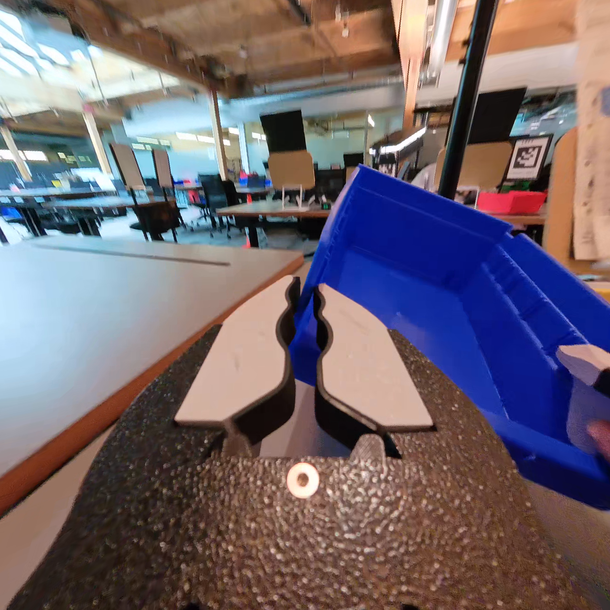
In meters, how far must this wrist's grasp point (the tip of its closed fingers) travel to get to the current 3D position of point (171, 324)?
0.353

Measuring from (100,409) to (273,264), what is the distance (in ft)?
1.580

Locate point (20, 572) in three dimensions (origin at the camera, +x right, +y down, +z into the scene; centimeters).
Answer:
(-19.1, 18.0, 17.2)

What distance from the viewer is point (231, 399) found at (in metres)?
0.068

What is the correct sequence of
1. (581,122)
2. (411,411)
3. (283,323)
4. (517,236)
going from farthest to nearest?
(581,122)
(517,236)
(283,323)
(411,411)

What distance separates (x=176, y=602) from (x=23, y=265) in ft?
3.606

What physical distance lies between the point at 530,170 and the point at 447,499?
2.855m

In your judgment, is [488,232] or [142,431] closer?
[142,431]

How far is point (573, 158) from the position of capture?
0.398m

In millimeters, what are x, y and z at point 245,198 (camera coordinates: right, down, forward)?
(-1050, -1884, 4510)

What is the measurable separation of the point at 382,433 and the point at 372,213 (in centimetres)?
33.8

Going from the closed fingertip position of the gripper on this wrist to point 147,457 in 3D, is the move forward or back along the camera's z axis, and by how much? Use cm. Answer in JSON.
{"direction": "back", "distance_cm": 8.7}

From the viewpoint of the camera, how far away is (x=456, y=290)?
363 millimetres

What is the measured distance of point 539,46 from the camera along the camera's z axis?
491.3cm

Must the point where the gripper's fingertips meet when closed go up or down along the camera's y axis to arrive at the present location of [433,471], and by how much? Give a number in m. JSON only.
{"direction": "down", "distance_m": 0.046}

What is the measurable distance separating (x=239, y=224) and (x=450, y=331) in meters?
2.079

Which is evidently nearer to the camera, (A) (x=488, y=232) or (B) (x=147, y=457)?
(B) (x=147, y=457)

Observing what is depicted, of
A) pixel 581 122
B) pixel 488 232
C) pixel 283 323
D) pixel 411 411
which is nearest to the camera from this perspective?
pixel 411 411

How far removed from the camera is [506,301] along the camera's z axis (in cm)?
27.2

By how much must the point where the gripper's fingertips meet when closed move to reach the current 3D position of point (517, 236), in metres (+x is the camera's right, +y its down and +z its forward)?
(0.251, -0.070, 0.159)

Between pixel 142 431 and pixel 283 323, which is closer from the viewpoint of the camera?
pixel 142 431

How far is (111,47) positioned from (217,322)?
627.9 centimetres

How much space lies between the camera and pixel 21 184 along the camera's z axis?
4.391m

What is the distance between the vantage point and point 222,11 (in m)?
4.305

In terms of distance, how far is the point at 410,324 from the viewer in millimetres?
274

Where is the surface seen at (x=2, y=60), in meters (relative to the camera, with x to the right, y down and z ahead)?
(-4.798, -3.875, 4.062)

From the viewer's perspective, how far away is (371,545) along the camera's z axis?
0.041 meters
